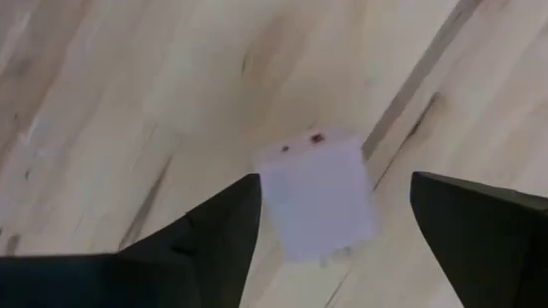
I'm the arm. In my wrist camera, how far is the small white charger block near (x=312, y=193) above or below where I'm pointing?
down 0.8cm
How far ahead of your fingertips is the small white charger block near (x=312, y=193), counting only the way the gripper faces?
approx. 0.7cm
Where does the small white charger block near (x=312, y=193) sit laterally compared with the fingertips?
left 0.7cm
